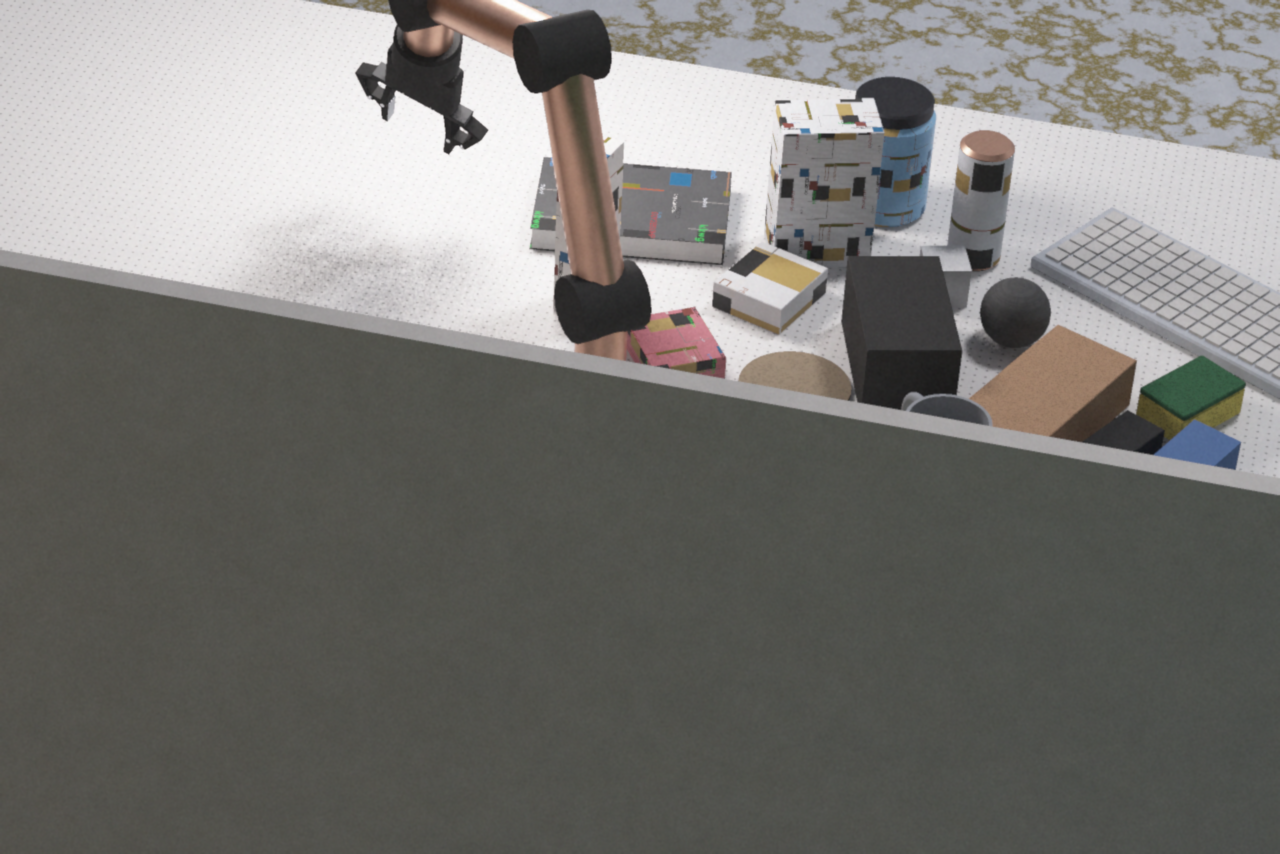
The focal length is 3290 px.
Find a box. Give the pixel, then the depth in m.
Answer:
[899, 329], 2.982 m

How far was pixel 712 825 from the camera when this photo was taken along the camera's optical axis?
8.712 feet

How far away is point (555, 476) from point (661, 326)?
1.958 ft

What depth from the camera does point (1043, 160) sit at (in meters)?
3.360

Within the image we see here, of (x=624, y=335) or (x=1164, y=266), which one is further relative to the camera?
(x=1164, y=266)

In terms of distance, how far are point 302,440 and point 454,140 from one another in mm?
688

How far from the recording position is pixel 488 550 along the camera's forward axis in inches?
99.89

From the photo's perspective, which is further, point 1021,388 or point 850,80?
point 850,80

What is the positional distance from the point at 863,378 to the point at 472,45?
28.82 inches

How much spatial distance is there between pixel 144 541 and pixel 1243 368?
1.068 m

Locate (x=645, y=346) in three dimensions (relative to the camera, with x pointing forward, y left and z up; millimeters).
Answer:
(3028, -5, 74)

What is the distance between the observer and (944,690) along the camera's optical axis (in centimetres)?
251.3

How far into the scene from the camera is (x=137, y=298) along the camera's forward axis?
2471 mm

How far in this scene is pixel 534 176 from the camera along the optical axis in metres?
3.294

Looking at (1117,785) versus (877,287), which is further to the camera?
(877,287)

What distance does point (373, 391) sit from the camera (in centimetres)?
247.0

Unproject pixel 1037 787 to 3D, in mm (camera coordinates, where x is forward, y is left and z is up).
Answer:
(2549, -308, -280)

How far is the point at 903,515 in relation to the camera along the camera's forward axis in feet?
7.945
